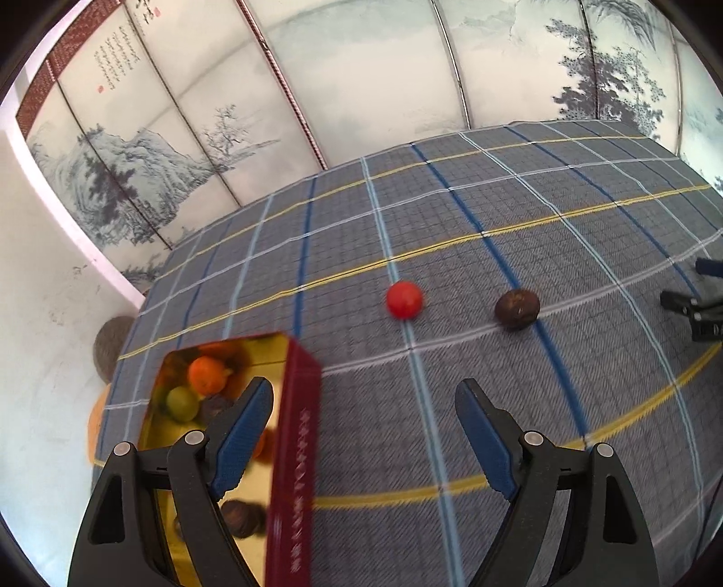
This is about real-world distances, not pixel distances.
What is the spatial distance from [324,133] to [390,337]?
2.490ft

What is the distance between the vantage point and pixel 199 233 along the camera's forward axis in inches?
23.14

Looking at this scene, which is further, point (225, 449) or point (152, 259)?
point (152, 259)

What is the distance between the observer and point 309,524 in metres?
0.145

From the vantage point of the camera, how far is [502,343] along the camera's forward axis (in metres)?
0.190

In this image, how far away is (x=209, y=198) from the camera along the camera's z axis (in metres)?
1.020

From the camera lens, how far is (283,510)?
12.8cm

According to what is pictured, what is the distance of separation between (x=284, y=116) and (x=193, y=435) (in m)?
0.898

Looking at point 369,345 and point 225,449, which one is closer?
point 225,449

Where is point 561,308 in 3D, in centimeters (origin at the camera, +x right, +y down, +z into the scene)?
(16.4, 0.2, 18.6)

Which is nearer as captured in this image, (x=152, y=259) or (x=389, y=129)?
(x=389, y=129)

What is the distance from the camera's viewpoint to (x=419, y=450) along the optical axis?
0.164 m

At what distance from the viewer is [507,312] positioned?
0.604 feet

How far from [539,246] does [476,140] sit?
316mm

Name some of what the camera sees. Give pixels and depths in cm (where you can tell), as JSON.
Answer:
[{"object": "dark brown wrinkled fruit", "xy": [516, 308], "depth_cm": 17.9}, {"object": "gold-lined tin", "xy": [294, 434], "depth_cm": 16.3}, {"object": "round stone-like disc", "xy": [111, 347]}, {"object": "red tomato-like fruit", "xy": [404, 299], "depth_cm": 21.8}]

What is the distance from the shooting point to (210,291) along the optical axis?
1.259 ft

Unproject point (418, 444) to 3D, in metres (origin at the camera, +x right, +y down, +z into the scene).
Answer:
(0.037, 0.093, 0.167)

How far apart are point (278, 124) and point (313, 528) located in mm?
955
